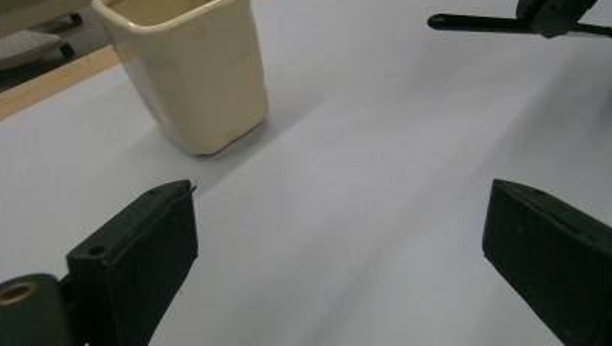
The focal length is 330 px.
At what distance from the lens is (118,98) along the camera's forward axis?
1.047 ft

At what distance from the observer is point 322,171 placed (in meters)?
0.245

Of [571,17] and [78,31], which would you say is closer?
[571,17]

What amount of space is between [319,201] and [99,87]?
266 millimetres

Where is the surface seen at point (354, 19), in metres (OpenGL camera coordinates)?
(0.058, 0.184, -0.393)

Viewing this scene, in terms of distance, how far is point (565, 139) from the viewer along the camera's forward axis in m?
0.251

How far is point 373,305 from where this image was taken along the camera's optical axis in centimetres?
18.2

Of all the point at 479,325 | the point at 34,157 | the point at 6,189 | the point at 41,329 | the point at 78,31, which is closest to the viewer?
the point at 41,329

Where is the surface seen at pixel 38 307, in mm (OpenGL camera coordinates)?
(-44, -22, -53)

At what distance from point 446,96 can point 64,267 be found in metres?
0.317

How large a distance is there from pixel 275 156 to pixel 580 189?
21.3cm

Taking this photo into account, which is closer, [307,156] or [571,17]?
[571,17]

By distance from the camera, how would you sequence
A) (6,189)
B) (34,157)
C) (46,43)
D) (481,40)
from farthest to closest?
1. (46,43)
2. (481,40)
3. (34,157)
4. (6,189)

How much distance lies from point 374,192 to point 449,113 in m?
0.108

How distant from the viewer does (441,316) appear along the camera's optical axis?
6.92 inches

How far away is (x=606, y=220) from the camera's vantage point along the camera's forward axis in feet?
0.674

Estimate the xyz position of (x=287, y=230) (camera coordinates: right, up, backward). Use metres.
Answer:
(-0.012, -0.038, -0.215)

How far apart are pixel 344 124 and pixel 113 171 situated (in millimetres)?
189

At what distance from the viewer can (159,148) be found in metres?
0.272

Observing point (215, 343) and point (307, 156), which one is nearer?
point (215, 343)

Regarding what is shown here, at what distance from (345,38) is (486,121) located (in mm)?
175

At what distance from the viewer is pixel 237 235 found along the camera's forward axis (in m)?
0.215

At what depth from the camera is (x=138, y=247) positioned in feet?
0.218
